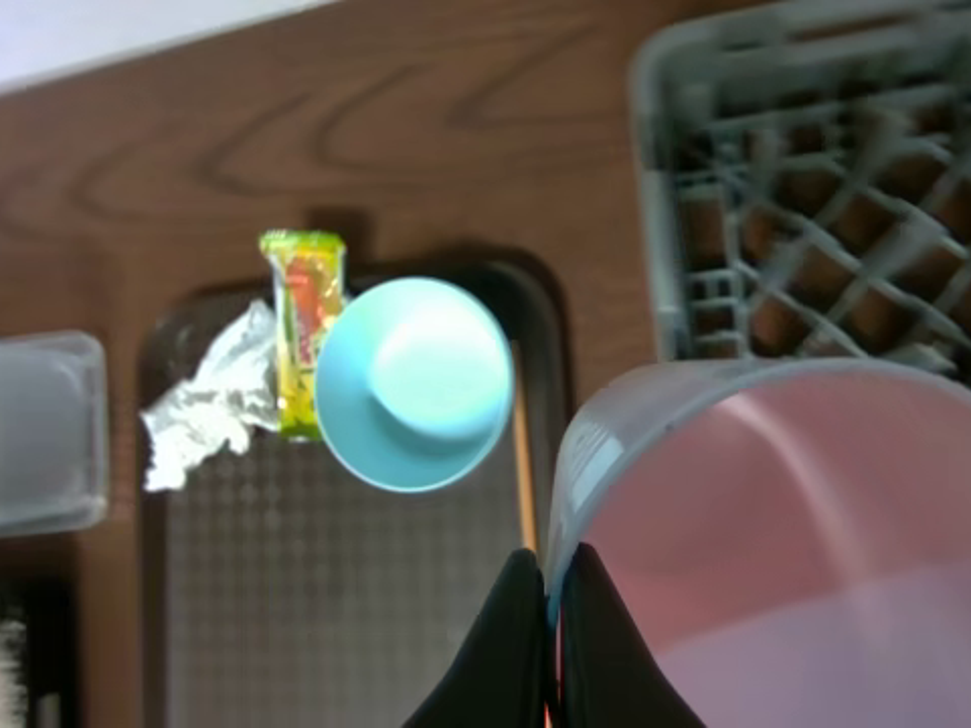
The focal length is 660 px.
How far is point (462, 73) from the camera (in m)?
0.434
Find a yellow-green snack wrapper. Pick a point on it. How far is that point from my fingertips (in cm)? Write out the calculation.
Where the fingertips would meet: at (536, 602), depth ≈ 9.5 cm
Yellow-green snack wrapper: at (304, 253), depth ≈ 40.7 cm
Forward = object depth - fingertip depth = 40.7 - 9.5 = 31.2 cm
Right of the fingertips ≈ -14.5 cm
Down from the fingertips ≈ -10.1 cm
Straight-line distance = sqrt(forward^2 + right^2 + down^2) = sqrt(31.2^2 + (-14.5)^2 + (-10.1)^2) = 35.9 cm
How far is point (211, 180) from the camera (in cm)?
47.1
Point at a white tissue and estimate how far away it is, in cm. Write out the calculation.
Pixel: (205, 415)
Edge pixels: (143, 487), (273, 354)
Apparent span = sqrt((273 - 143)^2 + (487 - 354)^2) = 186 px
Real span ≈ 12.1 cm
Distance = focal length * real span / apparent span = 660 * 12.1 / 186 = 42.9 cm
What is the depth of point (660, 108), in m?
0.316
